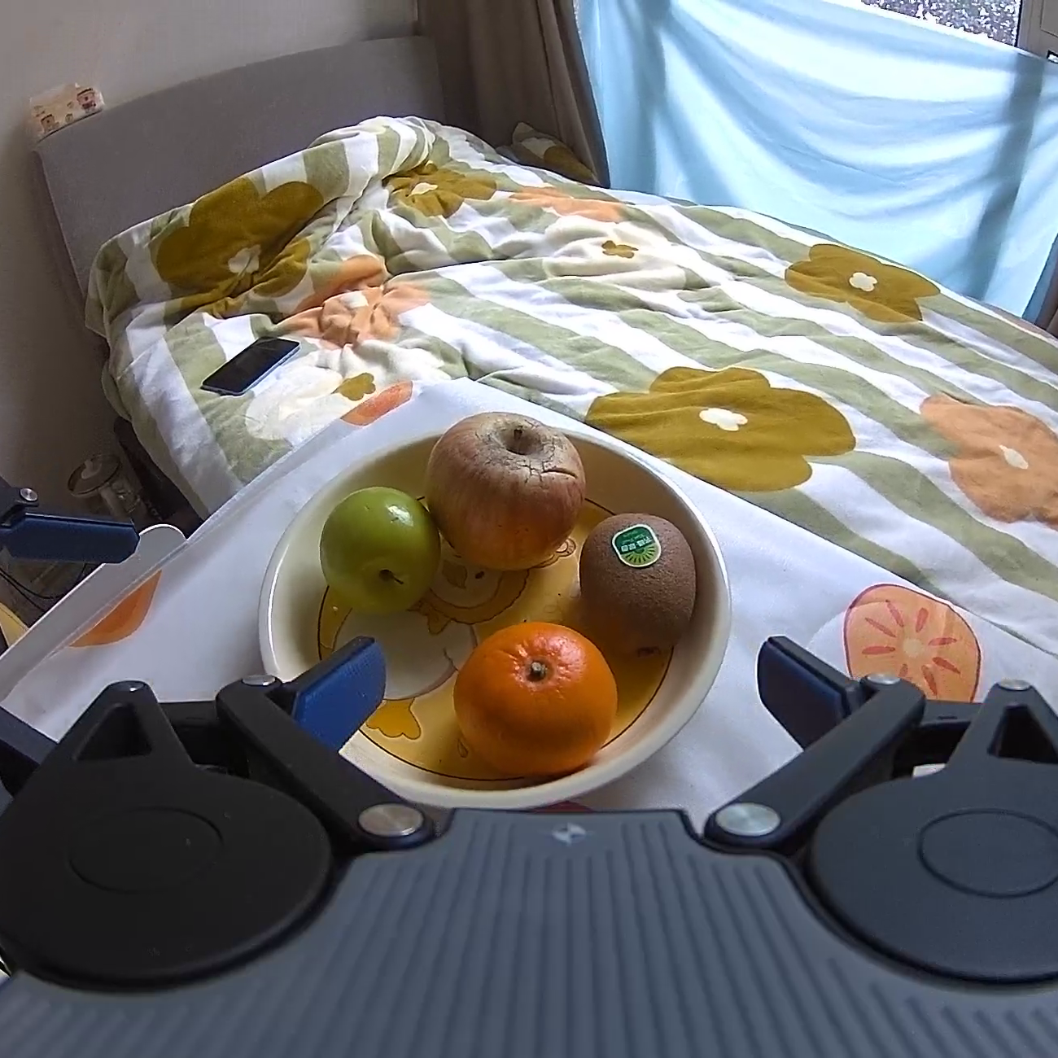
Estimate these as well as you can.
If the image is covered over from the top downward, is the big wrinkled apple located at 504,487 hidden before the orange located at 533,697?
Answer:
yes
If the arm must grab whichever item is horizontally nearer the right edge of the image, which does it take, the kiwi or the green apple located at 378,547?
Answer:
the kiwi
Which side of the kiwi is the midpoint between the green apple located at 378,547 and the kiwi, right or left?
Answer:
left
